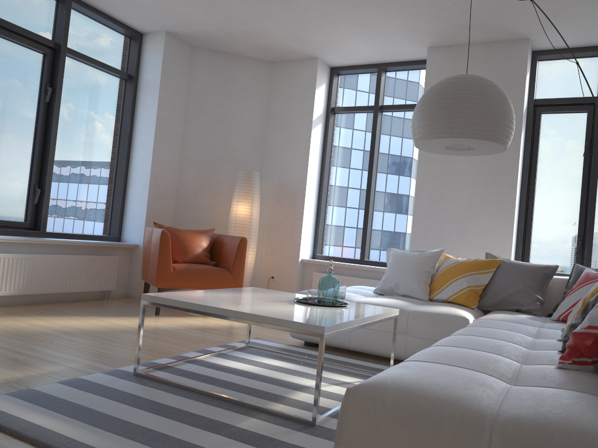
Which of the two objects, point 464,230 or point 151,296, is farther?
point 464,230

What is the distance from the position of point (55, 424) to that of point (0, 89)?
376 centimetres

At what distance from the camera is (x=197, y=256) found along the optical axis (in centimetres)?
517

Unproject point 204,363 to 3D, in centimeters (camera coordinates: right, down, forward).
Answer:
(-57, 85, 313)

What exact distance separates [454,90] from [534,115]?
2.98m

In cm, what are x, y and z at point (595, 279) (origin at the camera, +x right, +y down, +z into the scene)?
(197, 37, 344)

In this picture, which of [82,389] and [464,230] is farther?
[464,230]

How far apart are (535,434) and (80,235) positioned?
16.5ft

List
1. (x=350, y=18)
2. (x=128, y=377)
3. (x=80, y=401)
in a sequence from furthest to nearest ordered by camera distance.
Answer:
(x=350, y=18) → (x=128, y=377) → (x=80, y=401)

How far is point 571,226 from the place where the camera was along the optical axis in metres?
5.19

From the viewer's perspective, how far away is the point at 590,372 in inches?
72.8

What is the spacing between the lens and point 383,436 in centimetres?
140

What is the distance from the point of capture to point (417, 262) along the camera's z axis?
4261 millimetres

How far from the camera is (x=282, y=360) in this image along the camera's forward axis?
3402mm

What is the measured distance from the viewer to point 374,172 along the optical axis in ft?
20.1

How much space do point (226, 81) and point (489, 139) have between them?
162 inches

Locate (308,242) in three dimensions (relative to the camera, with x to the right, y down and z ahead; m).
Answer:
(0.12, 0.23, 6.26)

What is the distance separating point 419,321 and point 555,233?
8.33 feet

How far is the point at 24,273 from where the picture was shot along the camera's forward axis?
14.9 ft

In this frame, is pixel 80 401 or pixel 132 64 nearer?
pixel 80 401

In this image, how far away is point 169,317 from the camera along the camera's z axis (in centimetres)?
474

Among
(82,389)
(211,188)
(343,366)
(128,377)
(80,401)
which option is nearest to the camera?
(80,401)

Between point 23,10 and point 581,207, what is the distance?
5660mm
